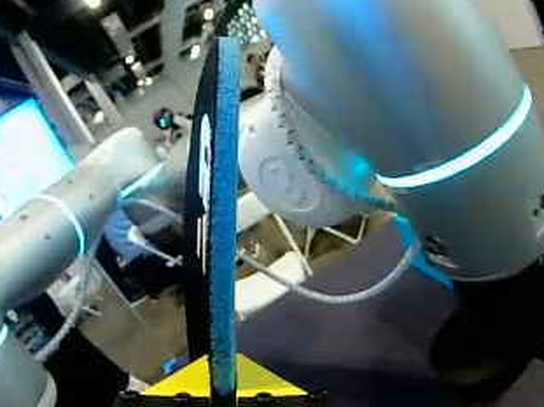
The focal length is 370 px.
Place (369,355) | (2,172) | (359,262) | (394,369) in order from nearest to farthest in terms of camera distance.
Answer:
(394,369), (369,355), (359,262), (2,172)

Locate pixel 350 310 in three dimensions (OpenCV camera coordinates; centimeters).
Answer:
(18.0, 23.5, 78.9)

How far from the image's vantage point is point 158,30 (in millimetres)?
6760

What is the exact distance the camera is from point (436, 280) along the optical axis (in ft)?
2.38

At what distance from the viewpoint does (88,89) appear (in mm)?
6581

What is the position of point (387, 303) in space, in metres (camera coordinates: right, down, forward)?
(0.253, 0.210, 0.748)

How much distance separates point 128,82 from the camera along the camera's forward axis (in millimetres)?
6790

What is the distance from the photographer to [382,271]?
852 millimetres

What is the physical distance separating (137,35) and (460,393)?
7875 millimetres

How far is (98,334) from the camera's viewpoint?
131.95 inches

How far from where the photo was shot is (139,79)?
682.7cm

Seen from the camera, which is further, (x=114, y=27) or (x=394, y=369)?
(x=114, y=27)

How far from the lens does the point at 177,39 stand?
269.27 inches

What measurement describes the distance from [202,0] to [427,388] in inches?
312.21

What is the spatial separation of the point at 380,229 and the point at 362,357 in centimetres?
44.4

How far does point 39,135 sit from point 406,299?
1.75 metres

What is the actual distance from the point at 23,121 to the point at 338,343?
1.72 metres

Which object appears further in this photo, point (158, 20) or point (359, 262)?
point (158, 20)

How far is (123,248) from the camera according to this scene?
10.234ft

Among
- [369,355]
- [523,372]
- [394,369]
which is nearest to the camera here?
[523,372]

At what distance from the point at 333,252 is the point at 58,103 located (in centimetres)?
540.6

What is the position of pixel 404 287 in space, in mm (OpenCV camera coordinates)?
(296, 179, 760)
